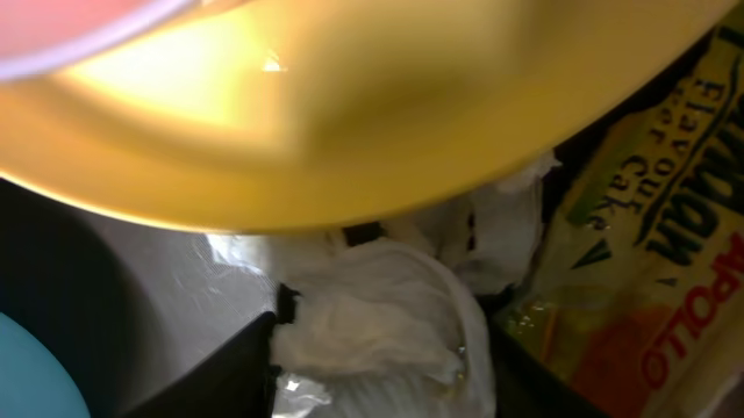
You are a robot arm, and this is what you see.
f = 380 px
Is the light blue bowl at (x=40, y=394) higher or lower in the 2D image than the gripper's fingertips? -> lower
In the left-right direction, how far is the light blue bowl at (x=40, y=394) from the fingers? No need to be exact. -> left 9 cm
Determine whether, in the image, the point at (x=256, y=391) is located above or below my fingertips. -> below
